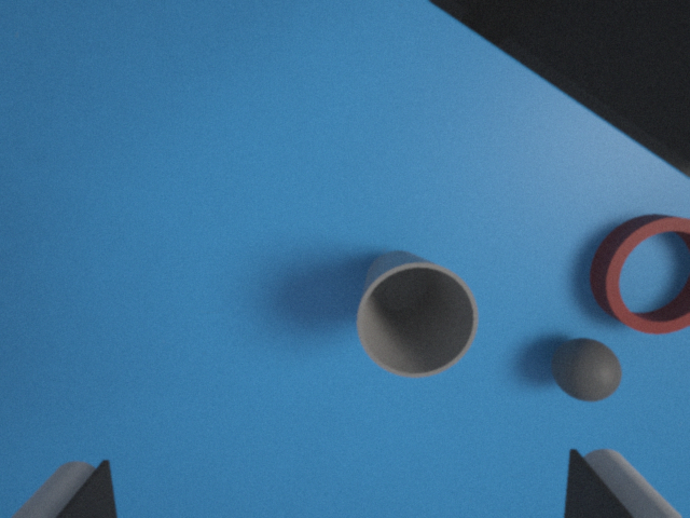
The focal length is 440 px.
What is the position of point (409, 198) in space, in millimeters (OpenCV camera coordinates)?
(53, -50, 361)

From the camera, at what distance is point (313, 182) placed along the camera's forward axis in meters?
0.357

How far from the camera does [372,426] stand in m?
0.406

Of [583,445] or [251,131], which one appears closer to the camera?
[251,131]

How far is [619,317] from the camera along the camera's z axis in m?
0.360

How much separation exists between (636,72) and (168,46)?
36.18 inches

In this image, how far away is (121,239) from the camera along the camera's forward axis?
365 mm

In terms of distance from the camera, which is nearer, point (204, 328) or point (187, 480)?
point (204, 328)

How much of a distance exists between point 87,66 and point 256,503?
406mm

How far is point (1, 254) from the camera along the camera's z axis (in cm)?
36.6

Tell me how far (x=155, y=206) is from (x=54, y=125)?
3.81 inches

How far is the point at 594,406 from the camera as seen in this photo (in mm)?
404

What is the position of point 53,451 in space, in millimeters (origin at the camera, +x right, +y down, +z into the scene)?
(-269, 178, 407)

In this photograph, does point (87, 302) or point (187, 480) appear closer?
point (87, 302)

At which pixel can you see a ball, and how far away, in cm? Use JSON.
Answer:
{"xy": [587, 369], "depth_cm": 34.5}

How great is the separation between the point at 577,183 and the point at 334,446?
31.2 cm

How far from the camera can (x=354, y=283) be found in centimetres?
37.6

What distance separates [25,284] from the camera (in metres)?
0.372

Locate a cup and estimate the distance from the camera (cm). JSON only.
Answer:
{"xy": [415, 315], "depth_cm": 36.1}
